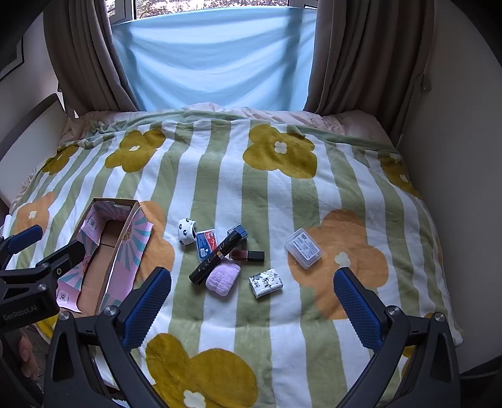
To put the spotted white toy where the open cardboard box located at (107, 250) is, should it go right or left in the photo? Answer in JSON.
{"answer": "left"}

Can you tell me if the lilac pouch is narrow enough for a gripper that opens to 8 centimeters? Answer in JSON.
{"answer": true}

Toward the open cardboard box located at (107, 250): must the red-blue card case located at (206, 241) shift left or right in the frame? Answer in JSON.
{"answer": "left"}

Going from the tissue pack located at (266, 282) to the dark red lipstick located at (247, 256), what are the camera-frame left/right, up/down and forward/back distances? In centimeters, please. Positive means right and up and forward. Answer in JSON.
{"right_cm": -4.0, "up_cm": 4.7, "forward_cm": 4.7}

The long black tube stays where it is. Does the open cardboard box located at (107, 250) need to be moved left or right to reach it? Answer in JSON.
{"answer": "right"}

In relation to the lilac pouch, is the open cardboard box located at (107, 250) right or left in the image? Answer in JSON.
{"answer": "left"}

